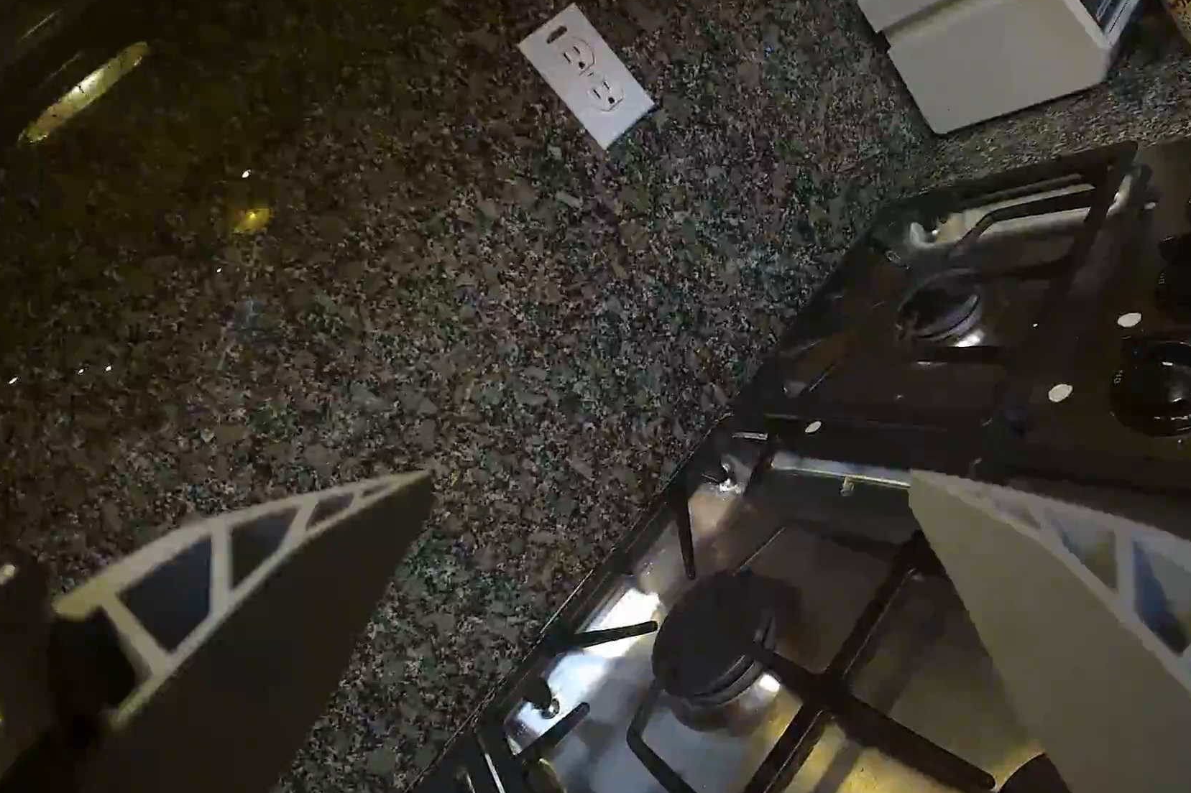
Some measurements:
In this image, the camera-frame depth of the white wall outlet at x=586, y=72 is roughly 23 in.
